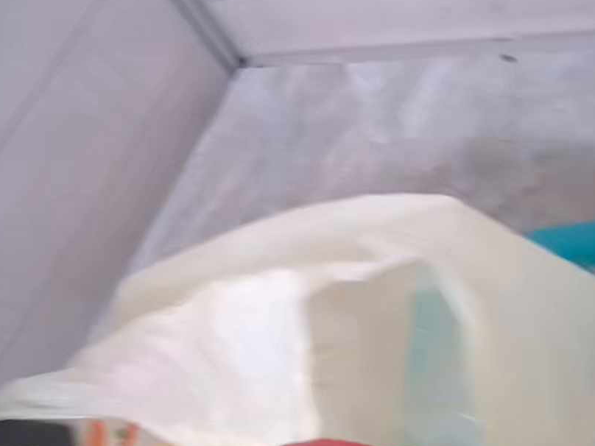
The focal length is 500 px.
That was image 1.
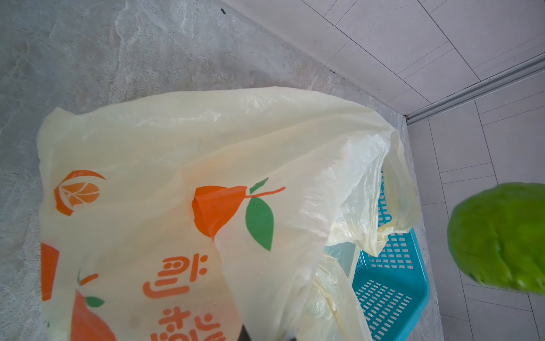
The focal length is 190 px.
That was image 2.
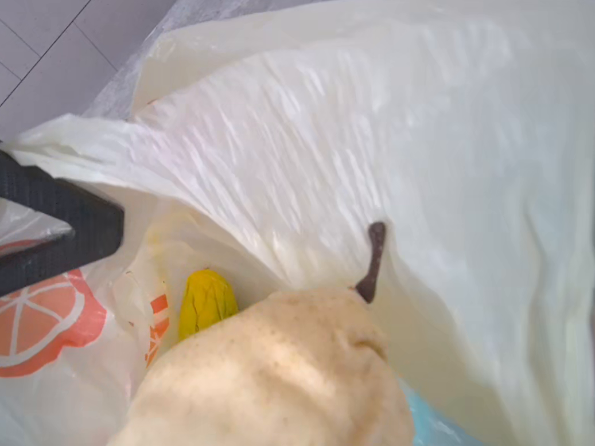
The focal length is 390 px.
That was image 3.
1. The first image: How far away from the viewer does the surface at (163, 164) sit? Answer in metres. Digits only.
0.762
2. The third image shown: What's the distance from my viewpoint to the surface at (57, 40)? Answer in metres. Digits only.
0.508
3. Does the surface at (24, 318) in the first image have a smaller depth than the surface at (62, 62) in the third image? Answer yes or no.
No
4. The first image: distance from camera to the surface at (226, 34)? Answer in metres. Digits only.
0.752
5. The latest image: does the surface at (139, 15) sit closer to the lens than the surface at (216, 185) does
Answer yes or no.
No
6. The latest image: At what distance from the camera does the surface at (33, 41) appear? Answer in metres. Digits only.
0.489
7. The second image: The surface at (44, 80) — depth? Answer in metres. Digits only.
0.218
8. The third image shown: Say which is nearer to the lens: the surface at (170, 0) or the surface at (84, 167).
surface at (84, 167)
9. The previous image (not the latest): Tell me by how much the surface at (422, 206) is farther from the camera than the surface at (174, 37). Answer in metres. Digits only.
0.396
